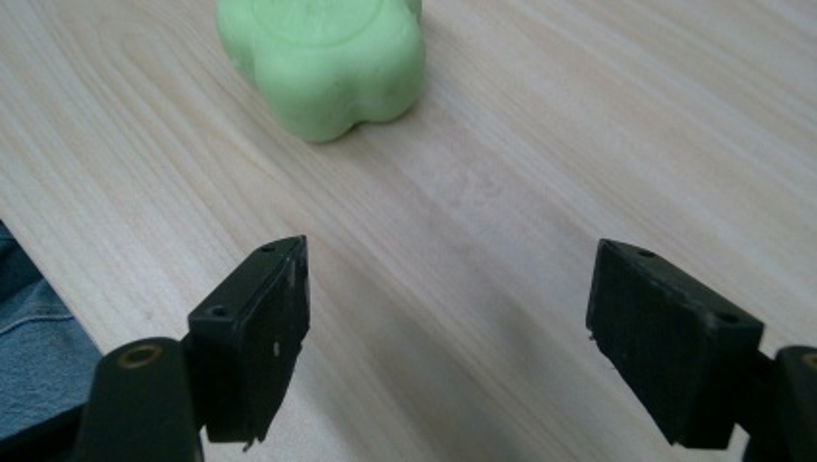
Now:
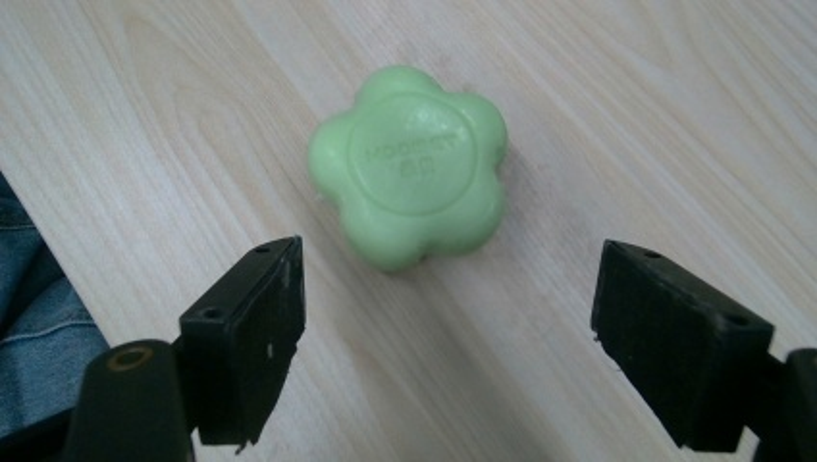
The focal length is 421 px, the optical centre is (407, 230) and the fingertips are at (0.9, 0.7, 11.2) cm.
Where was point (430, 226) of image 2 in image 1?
[343, 56]
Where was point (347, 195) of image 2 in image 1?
[255, 40]
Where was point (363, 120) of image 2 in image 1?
out of view
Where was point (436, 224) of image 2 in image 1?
[349, 53]
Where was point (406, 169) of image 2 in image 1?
[311, 5]
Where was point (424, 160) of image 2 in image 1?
out of view
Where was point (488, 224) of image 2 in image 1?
[403, 47]
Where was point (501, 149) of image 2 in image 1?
out of view
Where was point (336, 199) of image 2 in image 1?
[246, 51]
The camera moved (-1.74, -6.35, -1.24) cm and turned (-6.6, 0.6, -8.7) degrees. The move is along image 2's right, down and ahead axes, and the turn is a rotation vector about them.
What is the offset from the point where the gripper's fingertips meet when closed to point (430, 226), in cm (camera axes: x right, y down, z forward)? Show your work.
In image 1: (343, 56)
Lens distortion: small
With the camera's turn undone = (343, 56) rotated by (6.6, -0.6, 8.7) degrees = (367, -13)
Parallax in y = -13 - 226 = -239 px
Pixels from centre = -13 - 230 = -243 px
Depth = (focal length · move down - pixels from centre · move ahead) / parallax = (421 · (-6.35) - (-243) · (-1.24)) / (-239) = (-2673.35 - 301.32) / (-239) = -2974.67 / (-239) = 12.4 cm
Right of the camera = (x - centre x) · depth / focal length = (430 - 407) · 12.4 / 421 = 0.7 cm
Down from the camera = (y - centre y) · depth / focal length = (226 - 230) · 12.4 / 421 = -0.1 cm
Offset = (right, down, depth) - fingertips = (0.7, -0.1, 12.4) - (0.9, 0.7, 11.2) = (-0.2, -0.8, 1.2) cm
Would the fingertips close on that exact spot? maybe
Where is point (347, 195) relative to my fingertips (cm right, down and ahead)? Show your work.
In image 1: (255, 40)
Lens distortion: small
With the camera's turn undone = (255, 40) rotated by (6.6, -0.6, 8.7) degrees = (276, -46)
Parallax in y = -46 - 195 = -241 px
Pixels from centre = -46 - 230 = -276 px
Depth = (focal length · move down - pixels from centre · move ahead) / parallax = (421 · (-6.35) - (-276) · (-1.24)) / (-241) = (-2673.35 - 342.24) / (-241) = -3015.59 / (-241) = 12.5 cm
Right of the camera = (x - centre x) · depth / focal length = (347 - 407) · 12.5 / 421 = -1.8 cm
Down from the camera = (y - centre y) · depth / focal length = (195 - 230) · 12.5 / 421 = -1.0 cm
Offset = (right, down, depth) - fingertips = (-1.8, -1.0, 12.5) - (0.9, 0.7, 11.2) = (-2.7, -1.7, 1.3) cm
Would the fingertips close on that exact spot? no
